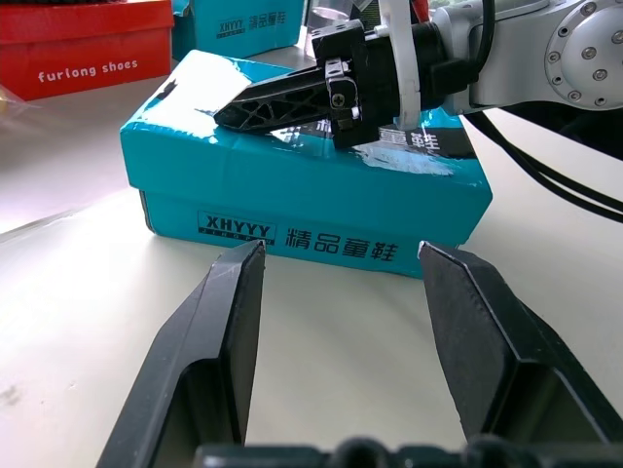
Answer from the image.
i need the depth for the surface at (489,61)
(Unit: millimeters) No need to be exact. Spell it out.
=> one hundred eighty-four millimetres
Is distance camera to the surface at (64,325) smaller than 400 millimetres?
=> yes
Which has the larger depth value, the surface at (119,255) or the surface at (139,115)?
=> the surface at (119,255)
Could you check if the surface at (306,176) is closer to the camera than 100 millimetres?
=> no
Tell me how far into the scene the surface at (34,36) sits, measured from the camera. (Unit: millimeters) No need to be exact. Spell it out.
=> three hundred seven millimetres
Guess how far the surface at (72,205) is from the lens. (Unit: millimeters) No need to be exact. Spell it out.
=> two hundred fifty-three millimetres
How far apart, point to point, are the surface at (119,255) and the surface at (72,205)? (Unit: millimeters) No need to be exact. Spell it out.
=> fifty-six millimetres
